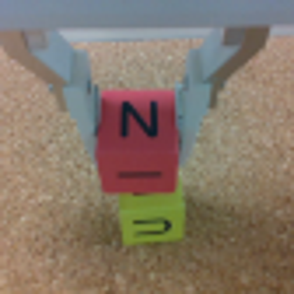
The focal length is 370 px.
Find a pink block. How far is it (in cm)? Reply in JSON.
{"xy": [138, 152], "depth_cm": 16.4}
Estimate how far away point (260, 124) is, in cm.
28.0
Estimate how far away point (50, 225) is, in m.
0.226
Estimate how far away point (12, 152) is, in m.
0.268
